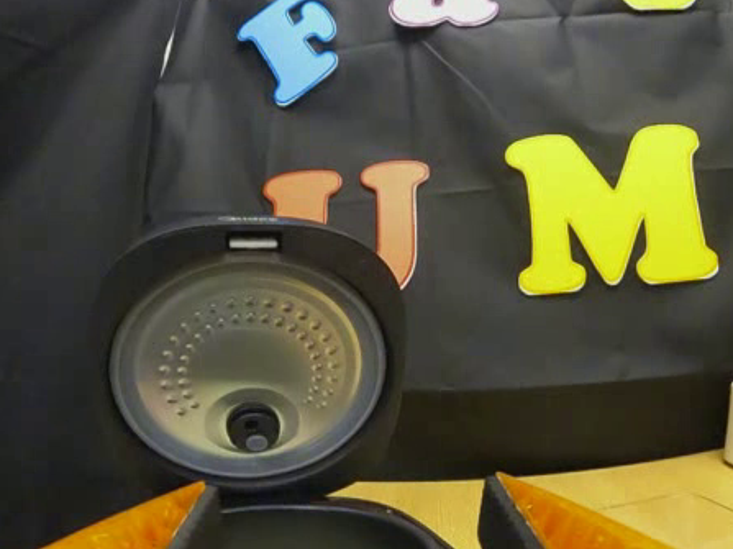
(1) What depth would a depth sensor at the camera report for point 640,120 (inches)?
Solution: approximately 28.3 inches
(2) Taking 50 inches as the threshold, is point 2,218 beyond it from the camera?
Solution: nope
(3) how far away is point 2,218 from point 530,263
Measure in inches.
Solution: approximately 35.7 inches
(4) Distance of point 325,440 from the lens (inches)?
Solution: approximately 14.7 inches
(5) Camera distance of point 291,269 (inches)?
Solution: approximately 12.5 inches
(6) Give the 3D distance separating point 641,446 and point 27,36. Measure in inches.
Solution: approximately 53.9 inches
